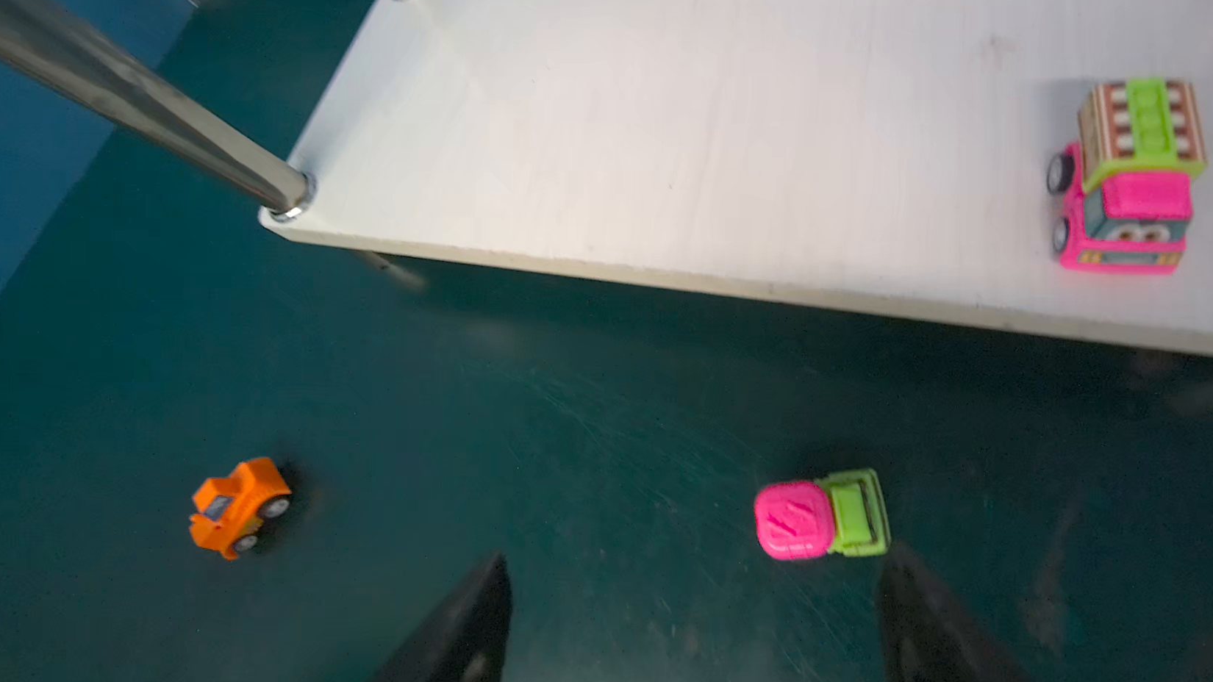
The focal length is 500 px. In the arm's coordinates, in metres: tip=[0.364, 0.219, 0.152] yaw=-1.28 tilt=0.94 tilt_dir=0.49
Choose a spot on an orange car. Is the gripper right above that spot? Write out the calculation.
Orange car: at (234, 502)
Going straight down, the gripper lands at: (755, 557)
Gap right in the image ~ -0.275 m
Gap up in the image ~ 0.024 m
Image right, in the arm's axes = (cos(yaw), sin(yaw)) = (cos(-1.28), sin(-1.28)) = (0.287, -0.958)
Image up, in the arm's axes = (-sin(yaw), cos(yaw)) = (0.958, 0.287)
Move = gap right * image right + gap up * image up = -0.275 * (0.287, -0.958) + 0.024 * (0.958, 0.287) = (-0.056, 0.270) m
New position = tip + move = (0.364, 0.219) + (-0.056, 0.270) = (0.308, 0.489) m
Distance to move = sqrt((-0.056)**2 + 0.270**2) = 0.276 m
Lined up (within 0.02 m)? 0.276 >= 0.02, so no
